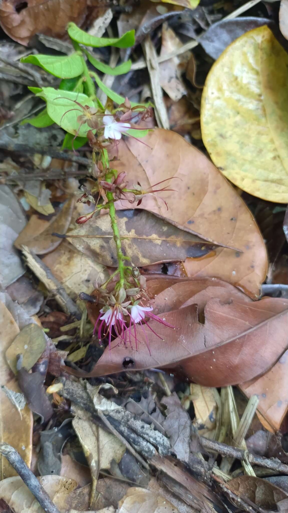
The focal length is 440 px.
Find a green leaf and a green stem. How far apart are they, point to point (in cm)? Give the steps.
Green leaf: at (100, 40), depth ~ 25.9 cm
Green stem: at (115, 231), depth ~ 23.1 cm
Difference in the image plane ~ 11.4 cm
Depth difference = 25.9 - 23.1 = 2.8 cm
Straight-line distance = sqrt(difference in the image plane**2 + depth difference**2) = sqrt(11.4**2 + 2.8**2) = 11.7 cm
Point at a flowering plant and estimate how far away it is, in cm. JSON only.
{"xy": [106, 179], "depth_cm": 23.3}
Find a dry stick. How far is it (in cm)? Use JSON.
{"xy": [50, 282], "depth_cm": 27.2}
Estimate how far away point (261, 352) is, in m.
0.254
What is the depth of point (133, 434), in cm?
23.2
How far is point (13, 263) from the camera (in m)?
0.272
